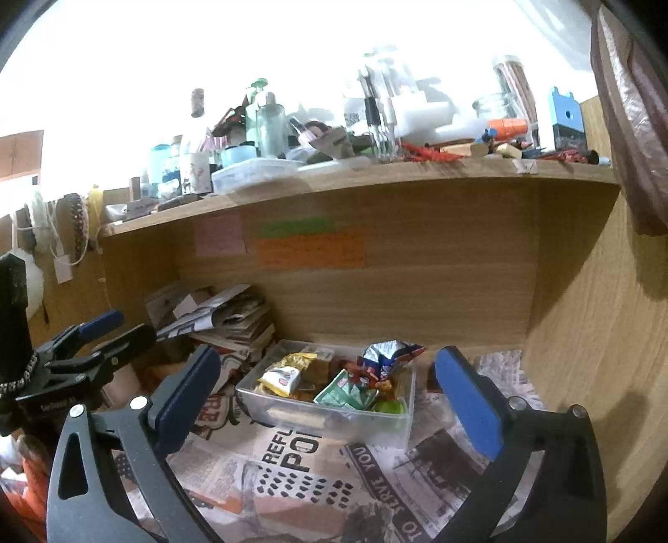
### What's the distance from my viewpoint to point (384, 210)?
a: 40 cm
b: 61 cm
a

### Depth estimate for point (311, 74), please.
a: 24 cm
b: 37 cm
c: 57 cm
b

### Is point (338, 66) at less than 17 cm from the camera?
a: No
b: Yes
a

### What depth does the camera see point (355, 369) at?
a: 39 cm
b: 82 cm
a

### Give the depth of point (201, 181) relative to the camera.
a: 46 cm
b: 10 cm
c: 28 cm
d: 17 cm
c

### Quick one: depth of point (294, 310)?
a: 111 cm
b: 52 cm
b

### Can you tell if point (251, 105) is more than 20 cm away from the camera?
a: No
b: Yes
b

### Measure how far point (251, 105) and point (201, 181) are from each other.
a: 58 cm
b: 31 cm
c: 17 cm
c

